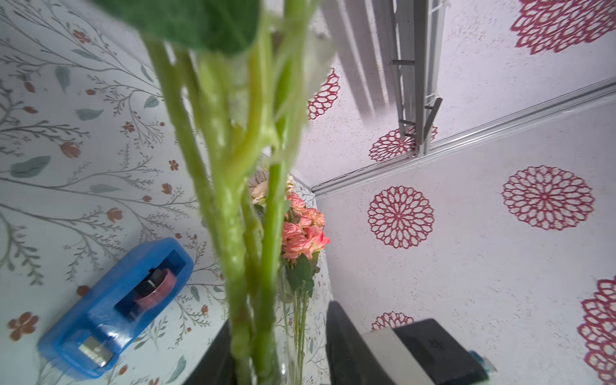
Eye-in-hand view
Input: please estimate depth for the point at (170, 311)
[A] 25 centimeters [B] 37 centimeters
Output: [A]
Input: Out of the point at (464, 235) and the point at (456, 101), which one is the farther away?
[A] the point at (464, 235) [B] the point at (456, 101)
Output: [A]
Input: Estimate the distance from the camera to the point at (300, 170).
[A] 384 centimeters [B] 223 centimeters [C] 75 centimeters [D] 130 centimeters
Output: [C]
Input: Measure how far the point at (461, 320) and the point at (170, 311) are from each other.
[A] 143 centimeters [B] 74 centimeters [C] 278 centimeters [D] 38 centimeters
Output: [B]
